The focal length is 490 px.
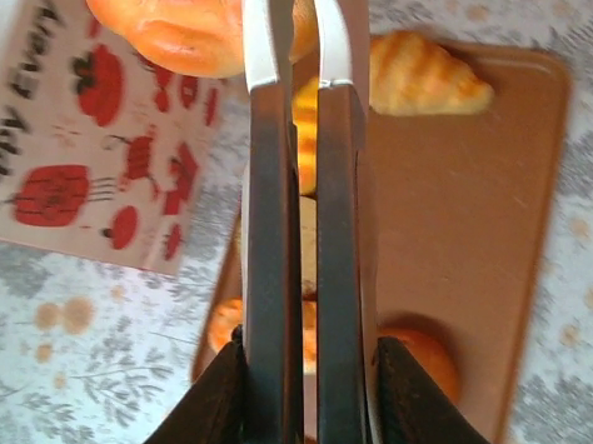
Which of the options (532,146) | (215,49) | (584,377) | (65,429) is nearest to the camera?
(215,49)

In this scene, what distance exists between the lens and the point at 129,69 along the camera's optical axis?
1.170ft

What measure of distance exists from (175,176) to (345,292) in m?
0.388

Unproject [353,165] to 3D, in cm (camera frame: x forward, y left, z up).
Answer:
(8.8, -1.0, 1.0)

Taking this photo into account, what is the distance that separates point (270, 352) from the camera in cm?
8.0

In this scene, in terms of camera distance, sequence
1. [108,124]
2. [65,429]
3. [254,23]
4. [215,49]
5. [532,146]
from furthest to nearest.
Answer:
[65,429], [532,146], [108,124], [215,49], [254,23]

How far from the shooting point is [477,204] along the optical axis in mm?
415

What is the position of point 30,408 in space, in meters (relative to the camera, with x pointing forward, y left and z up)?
(0.514, 0.277, -0.194)

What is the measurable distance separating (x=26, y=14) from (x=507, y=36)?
393 millimetres

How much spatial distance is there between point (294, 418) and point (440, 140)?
0.395 m

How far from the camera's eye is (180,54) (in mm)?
147

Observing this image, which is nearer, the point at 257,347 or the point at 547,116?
the point at 257,347

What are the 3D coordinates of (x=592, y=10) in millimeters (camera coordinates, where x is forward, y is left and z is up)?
(423, -266, 190)

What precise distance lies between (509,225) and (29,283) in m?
0.504

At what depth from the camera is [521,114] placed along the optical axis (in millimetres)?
420

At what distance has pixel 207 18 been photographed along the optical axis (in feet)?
0.466

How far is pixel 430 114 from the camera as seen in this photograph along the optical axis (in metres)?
0.444

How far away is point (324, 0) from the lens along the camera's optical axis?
0.323ft

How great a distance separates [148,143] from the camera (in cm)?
39.4

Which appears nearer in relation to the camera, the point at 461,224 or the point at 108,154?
the point at 108,154

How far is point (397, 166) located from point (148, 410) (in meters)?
0.330

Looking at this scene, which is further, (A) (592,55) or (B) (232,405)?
(A) (592,55)

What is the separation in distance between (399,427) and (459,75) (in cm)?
39.8
